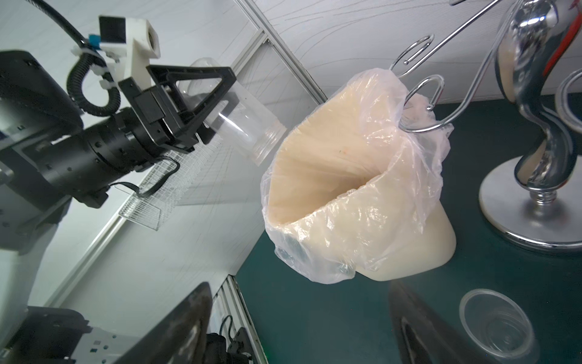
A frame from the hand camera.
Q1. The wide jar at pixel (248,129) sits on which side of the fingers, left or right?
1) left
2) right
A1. 1) left

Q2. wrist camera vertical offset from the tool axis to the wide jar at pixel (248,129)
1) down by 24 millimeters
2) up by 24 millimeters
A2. 2) up by 24 millimeters

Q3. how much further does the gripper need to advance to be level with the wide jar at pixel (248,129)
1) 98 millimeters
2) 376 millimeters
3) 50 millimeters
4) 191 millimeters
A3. 4) 191 millimeters

